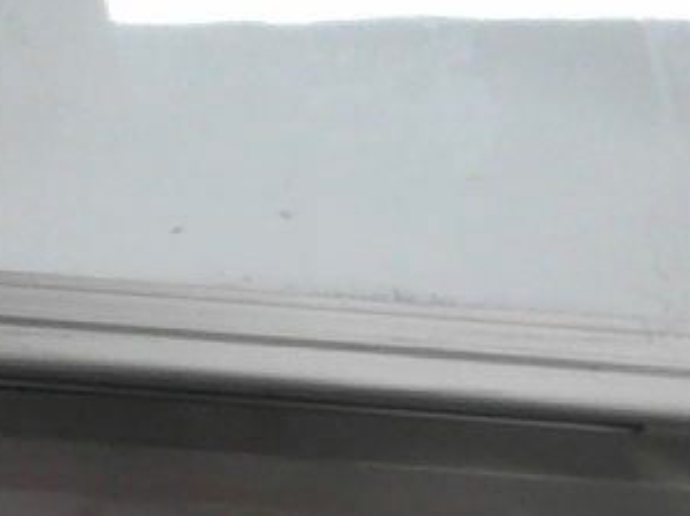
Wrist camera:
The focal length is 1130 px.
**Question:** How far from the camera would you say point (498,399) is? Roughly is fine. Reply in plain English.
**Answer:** 22 cm from the camera.

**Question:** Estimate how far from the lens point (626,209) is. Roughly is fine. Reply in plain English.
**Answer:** Around 23 cm.

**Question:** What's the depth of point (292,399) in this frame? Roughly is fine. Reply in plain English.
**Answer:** I'd say 22 cm.

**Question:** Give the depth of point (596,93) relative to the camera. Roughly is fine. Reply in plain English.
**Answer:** Roughly 24 cm.

